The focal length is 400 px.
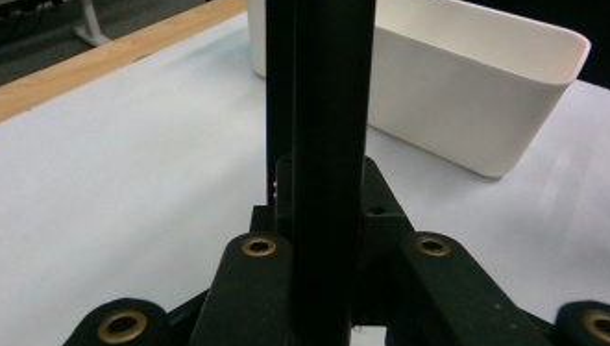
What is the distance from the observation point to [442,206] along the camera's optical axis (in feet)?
1.008

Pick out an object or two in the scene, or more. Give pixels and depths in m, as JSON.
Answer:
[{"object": "white bin", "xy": [485, 87], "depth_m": 0.283}]

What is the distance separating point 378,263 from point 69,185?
0.288m

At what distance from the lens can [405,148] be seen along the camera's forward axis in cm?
35.3

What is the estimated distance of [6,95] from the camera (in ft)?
1.324

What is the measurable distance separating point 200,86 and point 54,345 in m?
0.267

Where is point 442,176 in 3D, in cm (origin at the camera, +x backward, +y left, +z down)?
(-33.0, -11.1, 0.3)

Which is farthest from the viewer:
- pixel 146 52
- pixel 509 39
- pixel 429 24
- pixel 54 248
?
pixel 146 52

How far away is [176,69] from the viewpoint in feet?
1.391

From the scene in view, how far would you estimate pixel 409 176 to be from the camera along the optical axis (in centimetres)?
32.8

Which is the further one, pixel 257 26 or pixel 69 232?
pixel 257 26

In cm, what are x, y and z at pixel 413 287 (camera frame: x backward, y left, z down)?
(-6.9, -1.8, 1.9)

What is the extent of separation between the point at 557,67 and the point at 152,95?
35.2cm

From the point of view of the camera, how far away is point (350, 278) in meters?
0.077

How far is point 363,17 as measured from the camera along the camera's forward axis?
63 mm

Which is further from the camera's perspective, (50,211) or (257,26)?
(257,26)

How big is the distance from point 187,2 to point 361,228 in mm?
2306

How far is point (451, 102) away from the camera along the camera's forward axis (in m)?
0.305
